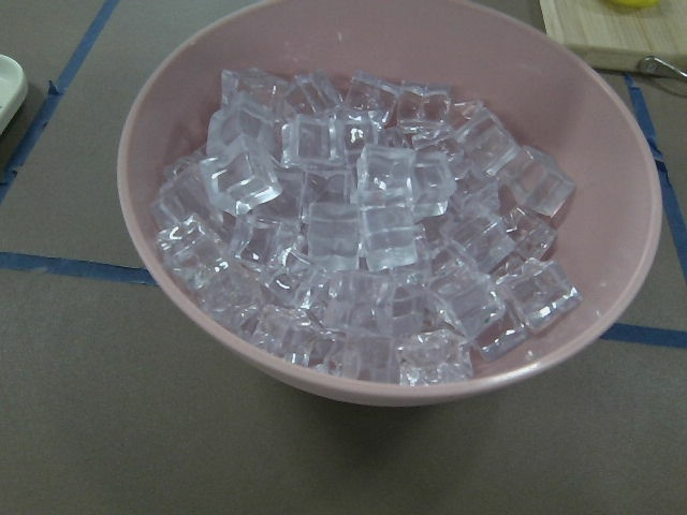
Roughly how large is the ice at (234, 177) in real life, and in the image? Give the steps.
Actual size ~ 3.0 cm
Edge pixels: (208, 192), (270, 159)
Size in the image = sqrt((270 - 208)**2 + (192 - 159)**2) = 70 px
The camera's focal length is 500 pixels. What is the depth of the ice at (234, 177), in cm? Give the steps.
Depth = focal length * actual size / size in the image = 500 * 3.0 / 70 = 21.4 cm
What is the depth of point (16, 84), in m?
0.321
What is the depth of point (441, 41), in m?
0.255
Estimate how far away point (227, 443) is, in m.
0.222
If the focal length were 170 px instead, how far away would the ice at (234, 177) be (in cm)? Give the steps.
Depth = focal length * actual size / size in the image = 170 * 3.0 / 70 = 7.3 cm
